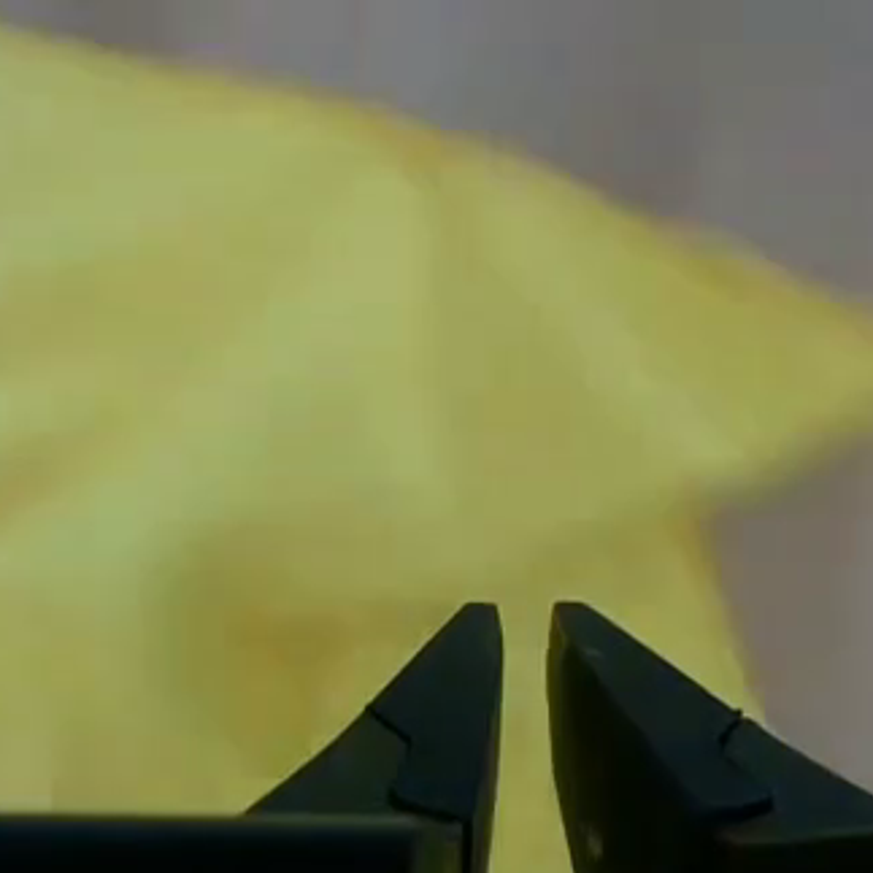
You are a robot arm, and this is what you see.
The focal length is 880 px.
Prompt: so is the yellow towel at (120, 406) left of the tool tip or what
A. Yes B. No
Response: A

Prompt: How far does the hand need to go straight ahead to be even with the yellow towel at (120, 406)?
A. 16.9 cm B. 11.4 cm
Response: B

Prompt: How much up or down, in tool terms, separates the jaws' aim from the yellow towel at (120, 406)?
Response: 0.2 cm up.

